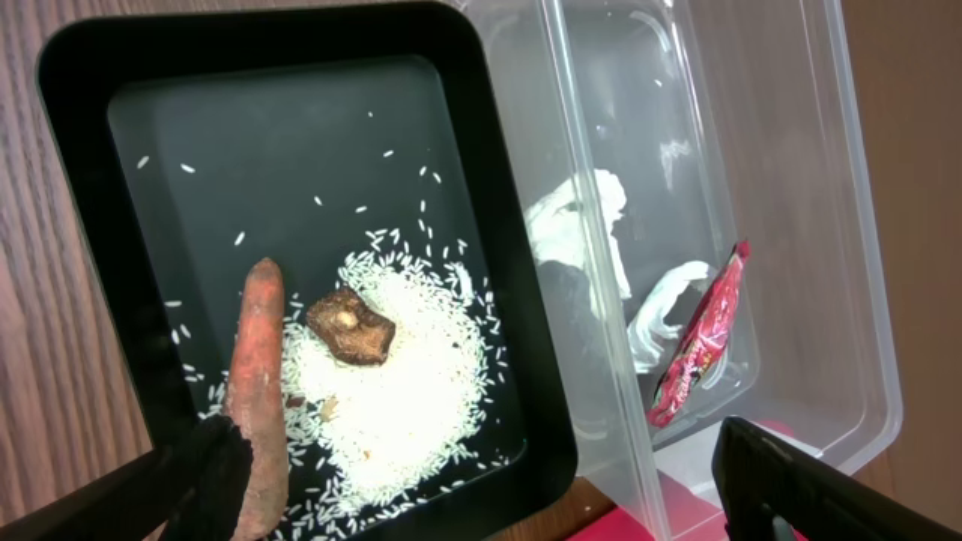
Give me a length estimate for the red snack wrapper at [699, 338].
[a] 2 cm [b] 4 cm [c] 13 cm [d] 7 cm
c
Which one is closer to the lens, the red snack wrapper at [699, 338] or the orange carrot-like stick at [256, 376], in this image?
[a] the orange carrot-like stick [b] the red snack wrapper
a
How far away from the viewer does the crumpled white scrap at [561, 229] sit?
[a] 60 cm [b] 28 cm [c] 13 cm [d] 129 cm
b
Report the depth value at the black tray at [90, 90].
[a] 30 cm [b] 63 cm [c] 21 cm [d] 44 cm
c
